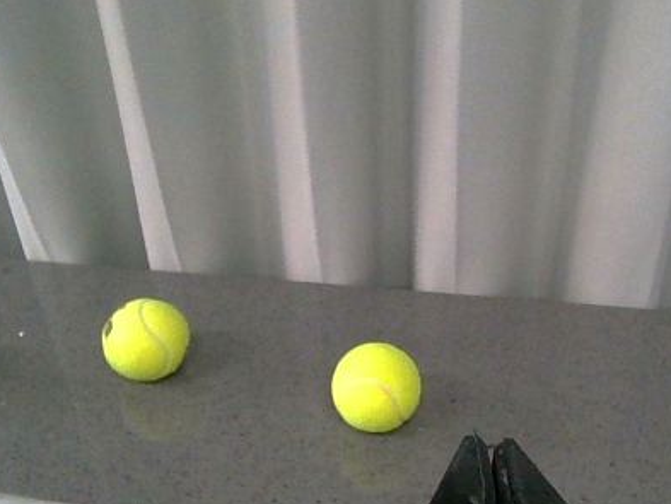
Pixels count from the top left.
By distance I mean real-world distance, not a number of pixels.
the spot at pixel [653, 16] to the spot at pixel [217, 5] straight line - 379 mm
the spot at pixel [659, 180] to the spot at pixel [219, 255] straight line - 461 mm
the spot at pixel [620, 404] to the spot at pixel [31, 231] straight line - 628 mm
